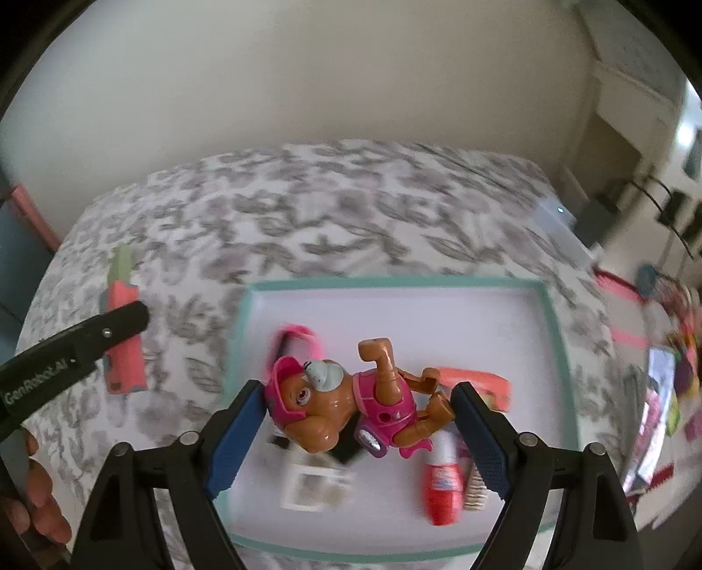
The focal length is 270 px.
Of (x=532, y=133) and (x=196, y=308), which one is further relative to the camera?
(x=532, y=133)

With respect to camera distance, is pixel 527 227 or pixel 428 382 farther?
pixel 527 227

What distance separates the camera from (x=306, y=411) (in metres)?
0.098

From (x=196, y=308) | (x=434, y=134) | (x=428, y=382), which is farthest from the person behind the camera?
(x=434, y=134)

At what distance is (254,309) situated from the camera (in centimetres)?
24.9

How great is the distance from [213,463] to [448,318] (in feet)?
0.736

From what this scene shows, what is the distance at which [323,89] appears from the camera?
0.366 m

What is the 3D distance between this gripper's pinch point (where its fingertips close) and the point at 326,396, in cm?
3.3

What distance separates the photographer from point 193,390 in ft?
0.737

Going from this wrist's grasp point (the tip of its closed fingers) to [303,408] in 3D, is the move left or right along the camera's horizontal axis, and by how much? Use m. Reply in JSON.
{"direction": "left", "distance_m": 0.021}

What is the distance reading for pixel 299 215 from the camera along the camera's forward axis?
32.3cm

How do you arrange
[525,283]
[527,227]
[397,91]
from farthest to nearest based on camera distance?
[397,91]
[527,227]
[525,283]

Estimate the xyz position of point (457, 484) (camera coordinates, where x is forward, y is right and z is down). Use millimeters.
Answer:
(151, 72, 124)

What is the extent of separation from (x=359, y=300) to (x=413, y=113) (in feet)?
1.270

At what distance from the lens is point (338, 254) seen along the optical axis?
0.954 feet

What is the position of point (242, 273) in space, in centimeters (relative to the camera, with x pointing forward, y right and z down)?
(28.9, -13.0, -4.1)

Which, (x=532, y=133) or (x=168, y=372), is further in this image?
(x=532, y=133)

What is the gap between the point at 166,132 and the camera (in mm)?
418

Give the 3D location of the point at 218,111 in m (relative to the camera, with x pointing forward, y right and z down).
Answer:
(0.395, -0.287, -0.412)

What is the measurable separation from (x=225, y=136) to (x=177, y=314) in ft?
1.392

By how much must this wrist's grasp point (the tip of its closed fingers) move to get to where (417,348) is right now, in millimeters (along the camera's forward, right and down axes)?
(101, 53, -2)

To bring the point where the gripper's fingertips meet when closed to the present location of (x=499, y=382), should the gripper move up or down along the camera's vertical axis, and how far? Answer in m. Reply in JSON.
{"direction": "down", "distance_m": 0.022}

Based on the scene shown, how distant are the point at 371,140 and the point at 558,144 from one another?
1.304 feet

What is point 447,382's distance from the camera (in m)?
0.193

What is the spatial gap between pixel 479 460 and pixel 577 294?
0.292 metres

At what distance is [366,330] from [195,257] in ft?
0.812

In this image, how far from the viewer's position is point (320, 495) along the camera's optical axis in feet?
0.511
